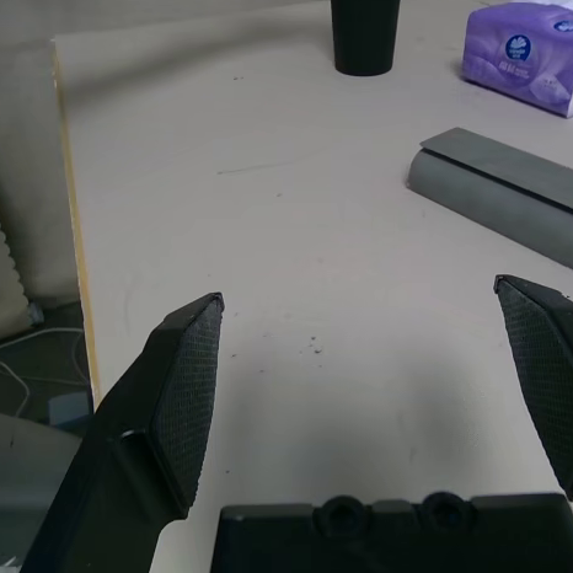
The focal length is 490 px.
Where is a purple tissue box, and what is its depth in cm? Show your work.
Location: (553, 57)
Edge pixels: (547, 108), (561, 8)
Apparent size = √((561 - 547)² + (108 - 8)²) = 101 px
Real size ≈ 8.3 cm
Depth = focal length × real size / apparent size = 490 × 8.3 / 101 = 40.3 cm
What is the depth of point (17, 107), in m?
1.01
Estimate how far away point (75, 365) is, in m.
1.19
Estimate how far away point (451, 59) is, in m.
0.53
